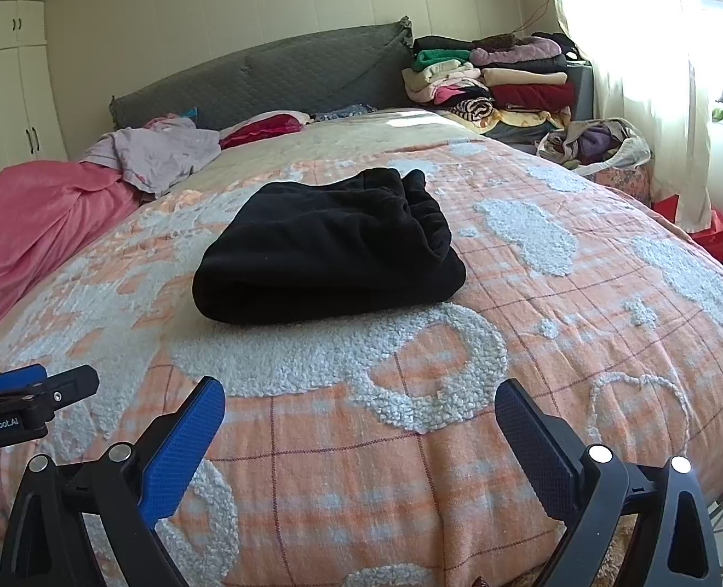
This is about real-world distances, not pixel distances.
* **d(the point at (550, 530), the point at (172, 530)):** 19.6 cm
* **extra depth of the point at (349, 36) over the point at (382, 419):** 151.7 cm
* **estimated depth of the point at (172, 530):** 12.9 cm
* **the point at (480, 501) depth from viewpoint:** 13.3 cm
* **larger camera distance the point at (550, 530) or the point at (579, 378):** The point at (579, 378)
* **the point at (500, 177) range from camera:** 47.3 cm
